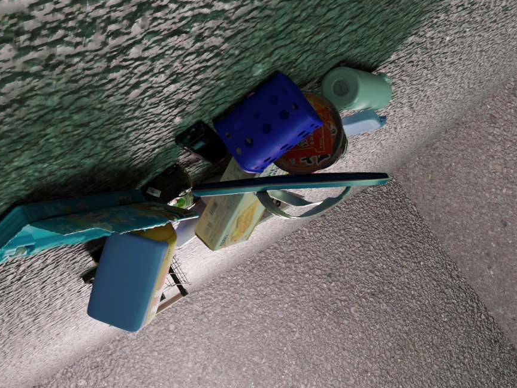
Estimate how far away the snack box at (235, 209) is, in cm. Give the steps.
Edges: (272, 163), (226, 247)
Real span parallel to the image plane ≈ 16.6 cm
Span in the image = √((272 − 226)² + (247 − 163)²) = 96 px
Focal length ≈ 550 px
Depth = focal length × real span / span in the image = 550 × 16.6 / 96 = 95.1 cm
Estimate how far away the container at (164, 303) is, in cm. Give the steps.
Edges: (90, 253), (187, 295)
Real span parallel to the image plane ≈ 23.2 cm
Span in the image = √((187 − 90)² + (295 − 253)²) = 106 px
Depth = focal length × real span / span in the image = 550 × 23.2 / 106 = 120.4 cm
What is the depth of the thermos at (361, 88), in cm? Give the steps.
Edges: (321, 89), (392, 89)
Real span parallel to the image plane ≈ 11.9 cm
Span in the image = 392 − 321 = 71 px
Depth = focal length × real span / span in the image = 550 × 11.9 / 71 = 92.2 cm
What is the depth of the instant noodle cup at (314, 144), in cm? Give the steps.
Edges: (323, 96), (291, 174)
Real span parallel to the image plane ≈ 13.1 cm
Span in the image = √((323 − 291)² + (174 − 96)²) = 84 px
Depth = focal length × real span / span in the image = 550 × 13.1 / 84 = 85.8 cm
